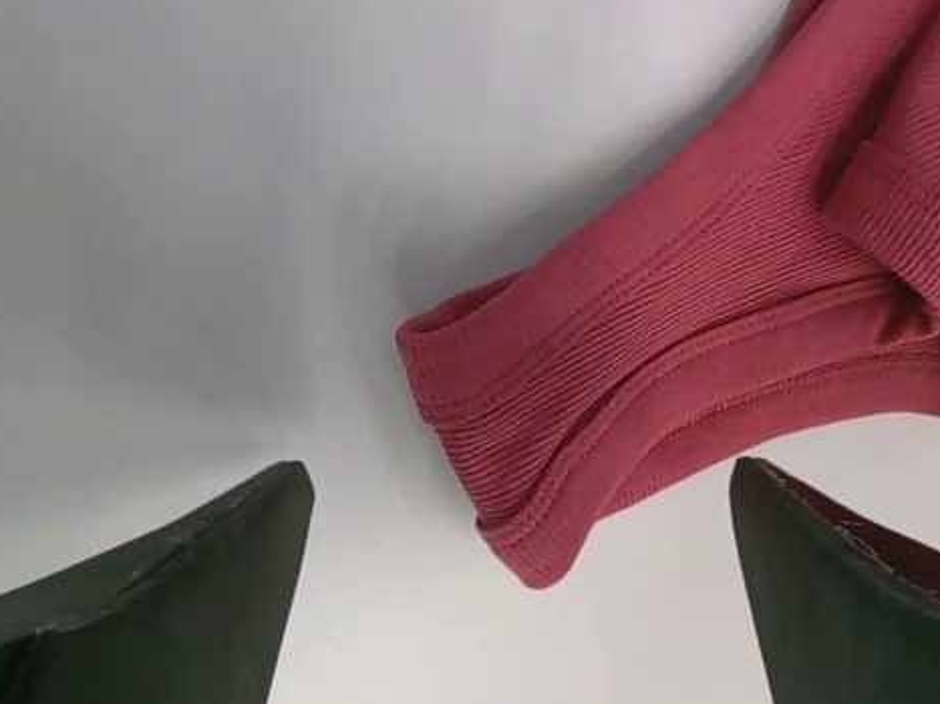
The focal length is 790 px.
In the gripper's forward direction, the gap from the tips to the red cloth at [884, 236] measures 6.1 cm.
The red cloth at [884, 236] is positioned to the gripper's right.
